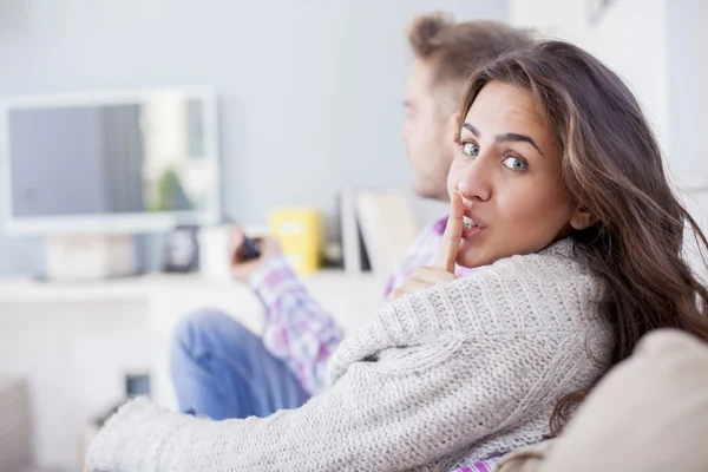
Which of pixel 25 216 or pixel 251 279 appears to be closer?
pixel 251 279

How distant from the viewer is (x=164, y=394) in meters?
2.16

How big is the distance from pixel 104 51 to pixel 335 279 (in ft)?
4.01

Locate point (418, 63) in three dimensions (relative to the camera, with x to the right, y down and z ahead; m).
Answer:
(0.12, -0.32, 1.43)

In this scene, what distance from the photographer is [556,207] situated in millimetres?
808

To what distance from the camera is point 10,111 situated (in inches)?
100

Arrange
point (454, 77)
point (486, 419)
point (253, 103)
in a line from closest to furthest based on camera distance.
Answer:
1. point (486, 419)
2. point (454, 77)
3. point (253, 103)

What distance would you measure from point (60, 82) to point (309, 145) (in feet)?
3.00

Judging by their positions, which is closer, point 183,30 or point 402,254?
point 402,254

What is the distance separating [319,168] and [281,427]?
1881mm

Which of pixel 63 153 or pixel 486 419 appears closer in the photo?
pixel 486 419

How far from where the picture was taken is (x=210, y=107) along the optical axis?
250 centimetres

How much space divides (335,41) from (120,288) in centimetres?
107

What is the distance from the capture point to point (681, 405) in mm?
419

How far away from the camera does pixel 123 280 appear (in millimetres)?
2377

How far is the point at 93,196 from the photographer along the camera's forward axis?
2.53m

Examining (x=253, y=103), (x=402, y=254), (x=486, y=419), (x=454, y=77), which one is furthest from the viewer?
(x=253, y=103)

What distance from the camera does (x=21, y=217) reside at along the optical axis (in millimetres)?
2539

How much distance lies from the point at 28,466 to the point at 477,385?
7.97ft

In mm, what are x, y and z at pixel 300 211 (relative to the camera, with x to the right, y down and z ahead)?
(-165, -74, 2350)

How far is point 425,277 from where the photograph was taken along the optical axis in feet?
2.65

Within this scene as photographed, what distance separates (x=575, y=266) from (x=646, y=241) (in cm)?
7

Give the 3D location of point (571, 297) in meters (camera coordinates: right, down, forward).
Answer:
(0.20, 0.06, 0.72)
